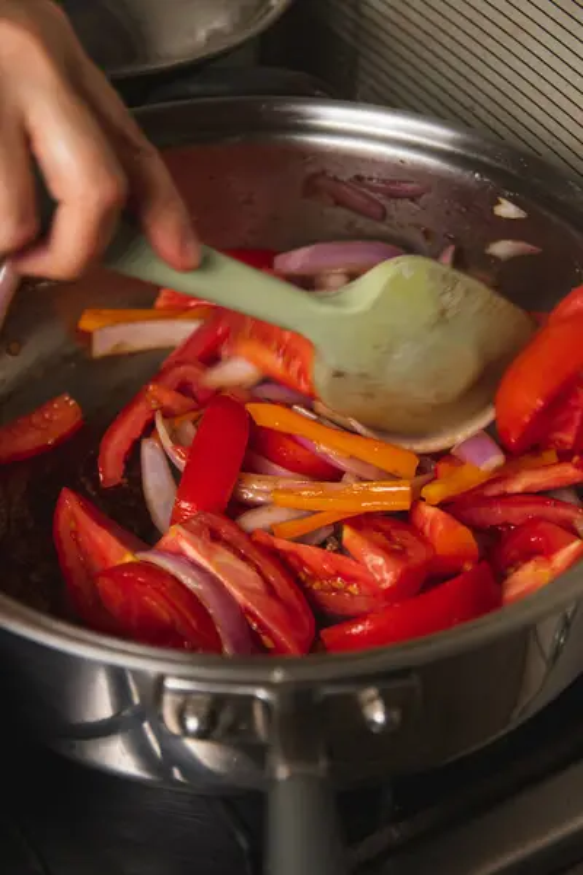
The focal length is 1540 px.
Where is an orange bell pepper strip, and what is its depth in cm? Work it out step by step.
Pixel: (337, 439)
Endpoints: (248, 407), (416, 467)
Size in the image = √((416 − 248)² + (467 − 407)²) = 178 px
Real size ≈ 7.4 cm
Distance = focal length × real size ÷ size in the image = 1540 × 7.4 ÷ 178 = 64.0 cm
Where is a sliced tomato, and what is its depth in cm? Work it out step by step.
Pixel: (420, 614)
Endpoints: (325, 648), (499, 586)
Size in the image = √((499 − 325)² + (648 − 586)²) = 185 px
Real size ≈ 6.6 cm
Distance = focal length × real size ÷ size in the image = 1540 × 6.6 ÷ 185 = 54.9 cm
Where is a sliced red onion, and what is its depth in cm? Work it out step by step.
Pixel: (335, 258)
Endpoints: (274, 264), (402, 251)
Size in the image = √((402 − 274)² + (264 − 251)²) = 129 px
Real size ≈ 5.9 cm
Distance = focal length × real size ÷ size in the image = 1540 × 5.9 ÷ 129 = 70.4 cm
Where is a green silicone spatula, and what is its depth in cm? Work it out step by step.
Pixel: (370, 333)
Endpoints: (108, 254), (502, 374)
Size in the image = √((502 − 108)² + (374 − 254)²) = 412 px
Real size ≈ 16.2 cm
Distance = focal length × real size ÷ size in the image = 1540 × 16.2 ÷ 412 = 60.6 cm
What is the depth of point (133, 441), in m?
0.678
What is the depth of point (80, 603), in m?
0.595
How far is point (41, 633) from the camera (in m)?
0.472
